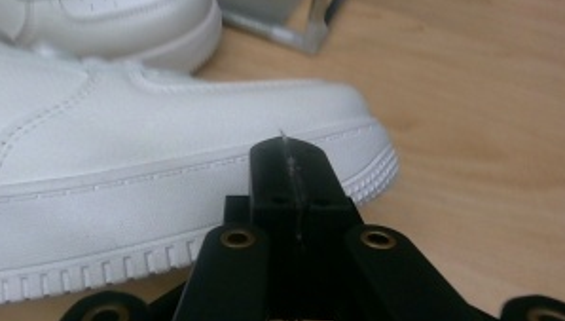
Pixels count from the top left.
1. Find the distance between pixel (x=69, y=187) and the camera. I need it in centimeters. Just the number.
10.2
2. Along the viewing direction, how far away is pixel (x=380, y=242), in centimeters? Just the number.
7.6
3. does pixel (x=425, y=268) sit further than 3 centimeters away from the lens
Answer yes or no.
Yes
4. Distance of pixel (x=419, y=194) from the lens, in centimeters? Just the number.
23.4
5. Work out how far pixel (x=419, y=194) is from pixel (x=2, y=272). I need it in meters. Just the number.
0.200
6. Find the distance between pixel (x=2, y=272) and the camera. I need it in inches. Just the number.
3.7
